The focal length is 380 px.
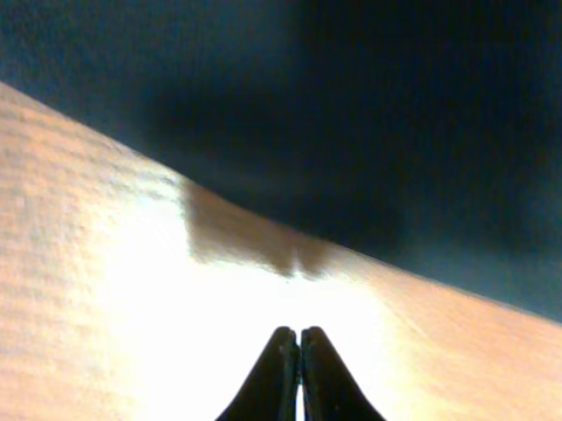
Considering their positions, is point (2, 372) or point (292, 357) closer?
point (292, 357)

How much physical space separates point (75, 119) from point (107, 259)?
3.9 cm

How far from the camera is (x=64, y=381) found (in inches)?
4.83

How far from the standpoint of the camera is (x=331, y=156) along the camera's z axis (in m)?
0.10

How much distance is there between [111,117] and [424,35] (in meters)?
0.08

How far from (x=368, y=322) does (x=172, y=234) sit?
65mm

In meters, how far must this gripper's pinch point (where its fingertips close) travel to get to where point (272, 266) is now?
0.03

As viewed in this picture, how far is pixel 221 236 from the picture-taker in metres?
0.11

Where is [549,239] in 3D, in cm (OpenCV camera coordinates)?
(8.2, 0.9, 11.1)

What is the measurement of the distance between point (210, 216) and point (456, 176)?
7.0 cm

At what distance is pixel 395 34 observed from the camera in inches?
3.74

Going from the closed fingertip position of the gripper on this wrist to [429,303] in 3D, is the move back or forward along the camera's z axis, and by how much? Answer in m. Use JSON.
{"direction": "forward", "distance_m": 0.022}

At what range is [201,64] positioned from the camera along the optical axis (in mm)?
96

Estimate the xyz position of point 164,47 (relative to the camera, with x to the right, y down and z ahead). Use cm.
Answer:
(-2.9, -4.0, 9.5)

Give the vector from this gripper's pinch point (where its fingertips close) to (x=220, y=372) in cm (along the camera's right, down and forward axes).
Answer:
(-2.3, 1.8, 2.7)

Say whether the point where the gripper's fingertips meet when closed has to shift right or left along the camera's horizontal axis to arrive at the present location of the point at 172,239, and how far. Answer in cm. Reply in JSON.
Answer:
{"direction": "left", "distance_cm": 3.5}

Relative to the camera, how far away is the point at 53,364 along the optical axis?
12.1 centimetres

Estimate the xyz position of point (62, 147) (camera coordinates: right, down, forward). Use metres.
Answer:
(-0.057, -0.016, 0.102)

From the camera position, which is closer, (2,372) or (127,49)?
(127,49)

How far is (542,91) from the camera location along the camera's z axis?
0.326 ft

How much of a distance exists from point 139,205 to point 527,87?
110 millimetres

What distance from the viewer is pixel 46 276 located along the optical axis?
4.41 inches

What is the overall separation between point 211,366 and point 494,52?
12.3 cm

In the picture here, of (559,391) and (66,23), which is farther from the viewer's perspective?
(559,391)

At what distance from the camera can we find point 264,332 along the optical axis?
11.8 centimetres
